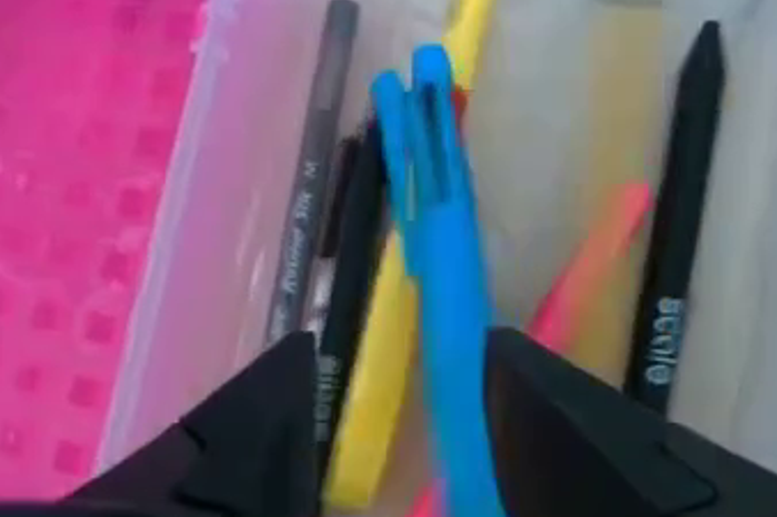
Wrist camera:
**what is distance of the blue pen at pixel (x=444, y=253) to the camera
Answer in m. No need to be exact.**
Roughly 0.16 m.

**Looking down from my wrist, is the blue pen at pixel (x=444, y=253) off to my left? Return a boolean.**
False

